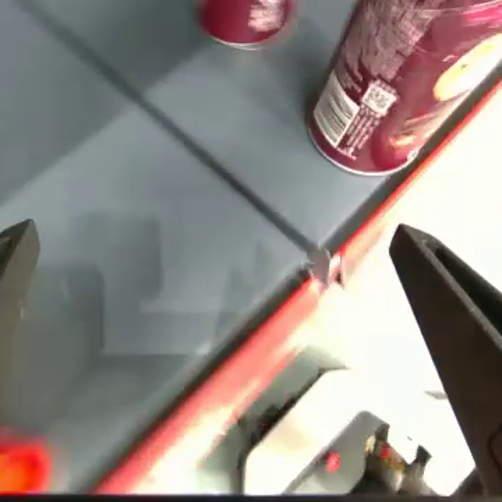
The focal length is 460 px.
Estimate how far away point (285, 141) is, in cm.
26.4
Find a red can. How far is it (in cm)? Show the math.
Position in the image: (241, 21)
Endpoints: (202, 24), (285, 24)
Size in pixels = 285 - 202 = 83 px
Actual size ≈ 5.2 cm
Depth = focal length × actual size / size in pixels = 460 × 5.2 / 83 = 28.8 cm
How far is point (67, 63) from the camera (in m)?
0.286
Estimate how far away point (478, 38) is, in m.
0.175
